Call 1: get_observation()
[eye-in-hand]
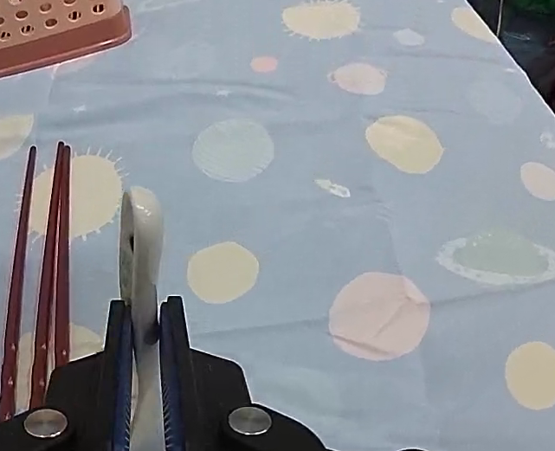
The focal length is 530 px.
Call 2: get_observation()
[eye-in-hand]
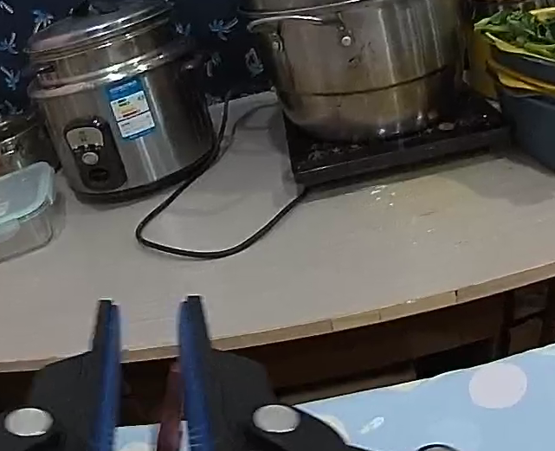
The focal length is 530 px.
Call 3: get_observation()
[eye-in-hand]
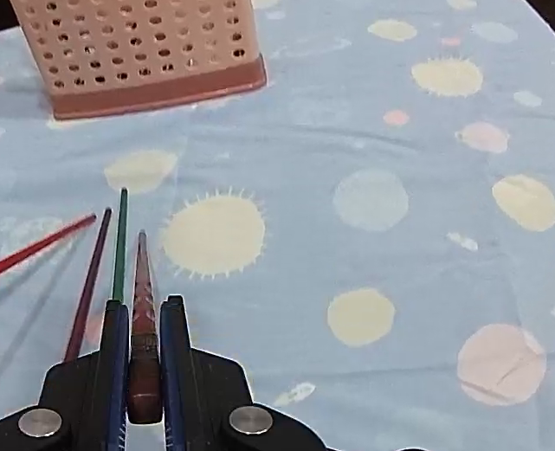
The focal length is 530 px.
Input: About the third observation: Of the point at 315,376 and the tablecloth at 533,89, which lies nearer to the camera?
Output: The point at 315,376.
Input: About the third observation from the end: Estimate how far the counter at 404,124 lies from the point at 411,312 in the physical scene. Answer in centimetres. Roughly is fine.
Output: 13 centimeters.
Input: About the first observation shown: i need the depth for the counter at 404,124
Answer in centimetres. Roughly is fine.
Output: 33 centimeters.
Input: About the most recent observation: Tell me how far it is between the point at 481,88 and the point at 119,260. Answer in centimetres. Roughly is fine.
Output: 31 centimeters.
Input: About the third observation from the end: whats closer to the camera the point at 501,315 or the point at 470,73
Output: The point at 501,315.
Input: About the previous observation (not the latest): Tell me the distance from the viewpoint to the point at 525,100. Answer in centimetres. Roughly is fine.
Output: 54 centimeters.
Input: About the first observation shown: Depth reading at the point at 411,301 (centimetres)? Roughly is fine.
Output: 25 centimeters.
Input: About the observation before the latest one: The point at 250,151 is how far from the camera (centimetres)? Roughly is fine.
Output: 81 centimeters.
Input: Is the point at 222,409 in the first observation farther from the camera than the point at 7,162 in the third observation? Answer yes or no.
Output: No.
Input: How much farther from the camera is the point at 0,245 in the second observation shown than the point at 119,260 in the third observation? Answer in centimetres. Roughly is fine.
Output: 35 centimeters.
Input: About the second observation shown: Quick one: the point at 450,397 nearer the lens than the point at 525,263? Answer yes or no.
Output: Yes.
